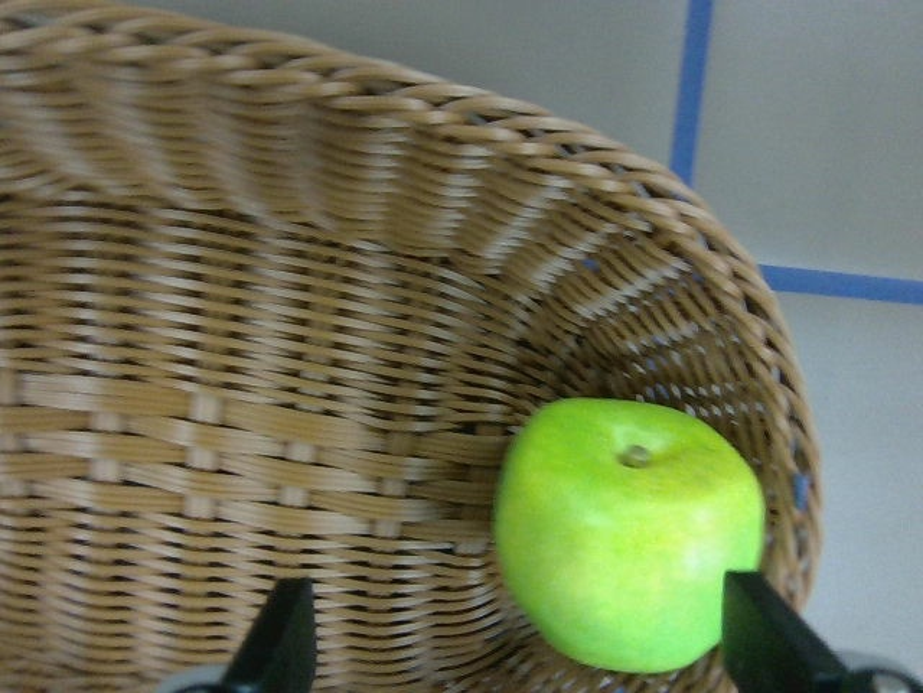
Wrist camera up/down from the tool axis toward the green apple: up
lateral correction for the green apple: right
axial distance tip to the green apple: 36 mm
